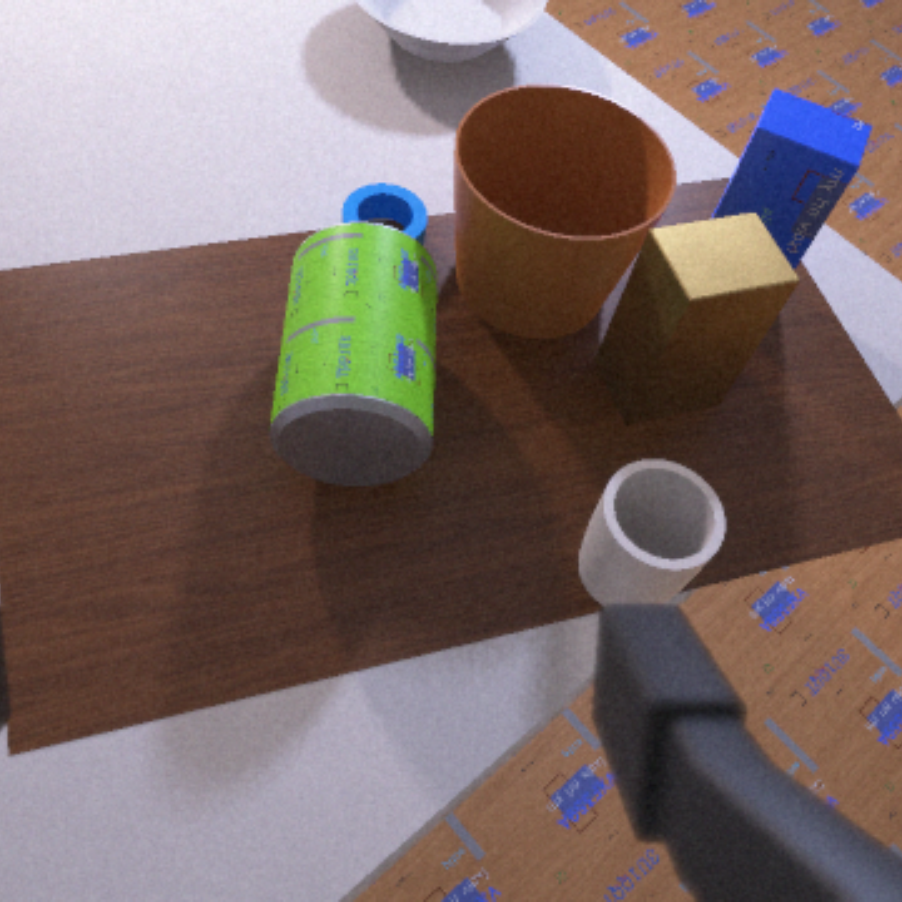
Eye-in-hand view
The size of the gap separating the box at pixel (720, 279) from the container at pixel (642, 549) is 5.6cm.
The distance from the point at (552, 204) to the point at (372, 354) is 19.9cm.
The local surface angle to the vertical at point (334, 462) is 0°.
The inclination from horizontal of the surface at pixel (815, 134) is 1°.
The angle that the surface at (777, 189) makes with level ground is 90°.
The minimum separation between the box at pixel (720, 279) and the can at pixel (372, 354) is 9.1cm.
